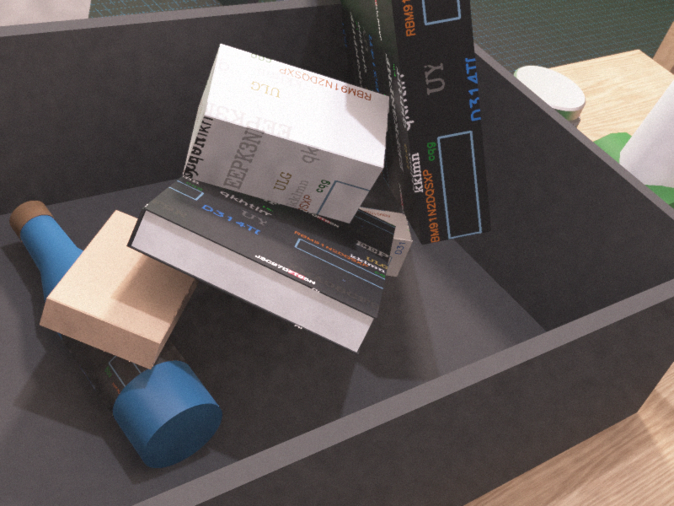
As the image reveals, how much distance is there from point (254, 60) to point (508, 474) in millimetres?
352

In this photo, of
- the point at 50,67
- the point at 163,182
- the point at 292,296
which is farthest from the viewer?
the point at 163,182

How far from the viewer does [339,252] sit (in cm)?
73.7

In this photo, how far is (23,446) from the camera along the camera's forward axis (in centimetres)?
68.1

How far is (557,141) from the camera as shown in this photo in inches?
34.41

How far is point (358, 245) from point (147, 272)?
0.157 m

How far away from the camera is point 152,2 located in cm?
307.0

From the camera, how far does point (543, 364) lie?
2.149 ft

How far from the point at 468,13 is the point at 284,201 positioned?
7.30 inches

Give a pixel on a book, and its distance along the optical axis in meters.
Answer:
(272, 255), 0.668 meters

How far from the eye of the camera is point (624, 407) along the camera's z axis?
852 millimetres

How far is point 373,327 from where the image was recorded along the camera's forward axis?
0.867m

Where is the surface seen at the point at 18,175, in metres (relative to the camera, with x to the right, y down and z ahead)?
(-0.250, -0.060, 0.821)

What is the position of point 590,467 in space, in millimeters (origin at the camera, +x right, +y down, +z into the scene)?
(199, 168, 823)

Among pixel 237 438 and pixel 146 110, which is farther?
pixel 146 110

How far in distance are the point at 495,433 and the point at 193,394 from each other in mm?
200

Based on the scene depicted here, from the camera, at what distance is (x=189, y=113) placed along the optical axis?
0.892m

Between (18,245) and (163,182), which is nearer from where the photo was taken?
(18,245)
